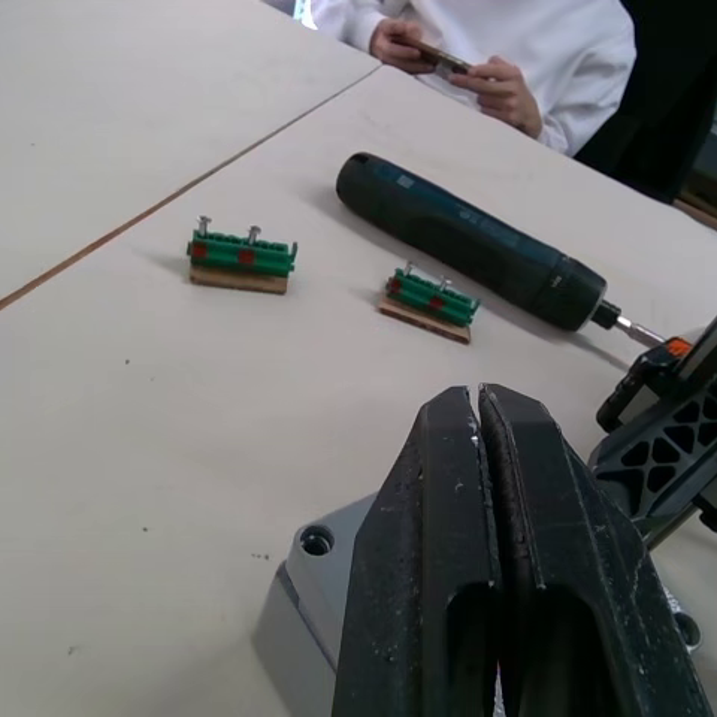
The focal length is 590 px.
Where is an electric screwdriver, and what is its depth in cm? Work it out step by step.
Location: (545, 283)
Endpoints: (485, 285), (515, 229)
Apparent size = √((515 − 485)² + (285 − 229)²) = 64 px
True size ≈ 3.7 cm
Distance = focal length × true size / apparent size = 590 × 3.7 / 64 = 34.1 cm
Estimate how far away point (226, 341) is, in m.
0.243
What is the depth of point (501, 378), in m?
0.297
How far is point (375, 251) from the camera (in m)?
0.334
